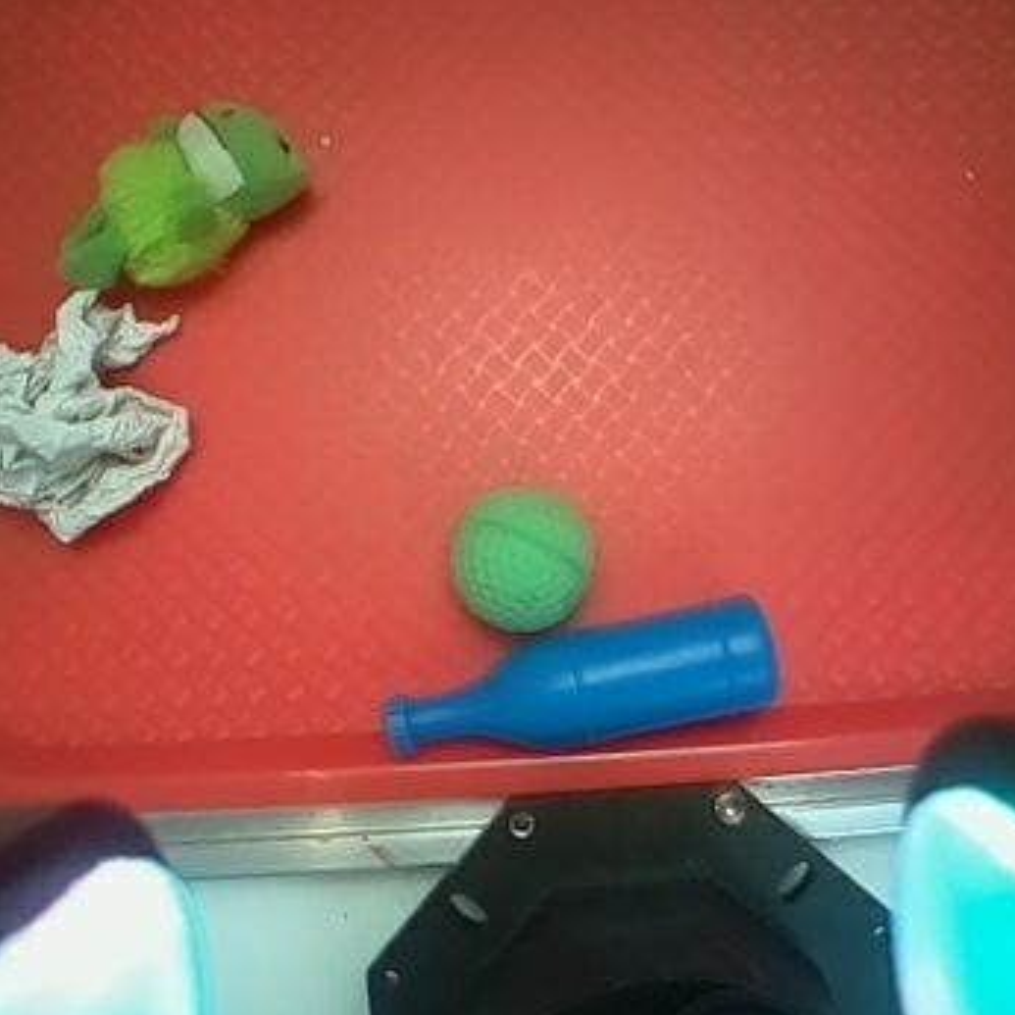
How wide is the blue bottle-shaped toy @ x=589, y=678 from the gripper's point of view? About 3.2 centimeters.
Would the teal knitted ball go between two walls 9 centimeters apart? Yes.
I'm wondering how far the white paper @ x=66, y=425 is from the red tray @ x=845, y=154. About 25.0 centimeters.
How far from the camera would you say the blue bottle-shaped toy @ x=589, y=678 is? About 26.5 centimeters.
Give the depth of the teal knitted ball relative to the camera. About 27.0 centimeters.
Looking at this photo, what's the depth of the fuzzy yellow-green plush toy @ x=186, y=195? About 27.2 centimeters.
